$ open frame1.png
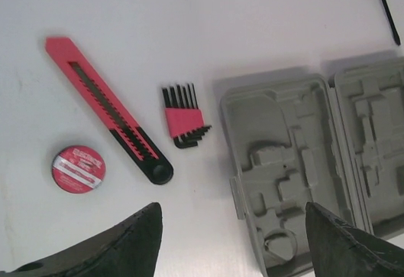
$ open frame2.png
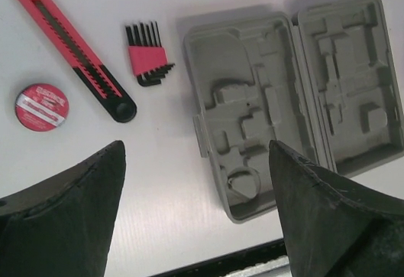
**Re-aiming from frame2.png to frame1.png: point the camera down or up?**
up

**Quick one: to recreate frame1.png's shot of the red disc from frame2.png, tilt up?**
yes

